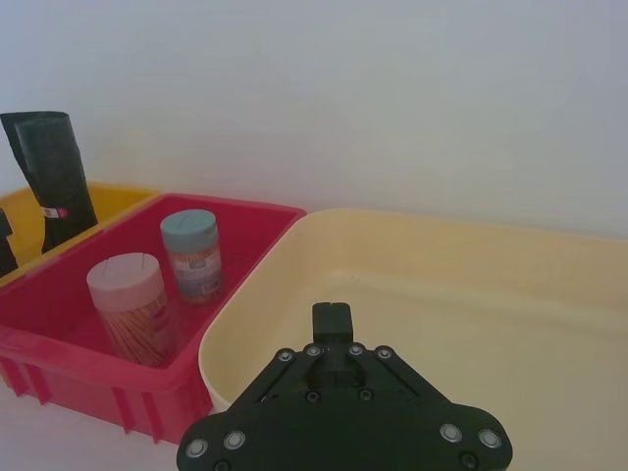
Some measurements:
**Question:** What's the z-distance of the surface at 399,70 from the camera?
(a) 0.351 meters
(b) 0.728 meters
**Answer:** a

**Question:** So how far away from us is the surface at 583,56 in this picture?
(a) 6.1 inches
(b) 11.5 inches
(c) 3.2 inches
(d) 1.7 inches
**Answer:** b

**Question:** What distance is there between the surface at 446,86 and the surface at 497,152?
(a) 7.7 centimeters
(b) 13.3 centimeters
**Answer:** a

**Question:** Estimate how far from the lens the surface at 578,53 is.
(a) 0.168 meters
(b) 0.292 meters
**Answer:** b

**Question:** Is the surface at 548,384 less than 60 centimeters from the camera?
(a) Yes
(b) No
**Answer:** a

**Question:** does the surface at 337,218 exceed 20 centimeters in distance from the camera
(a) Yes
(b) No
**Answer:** a

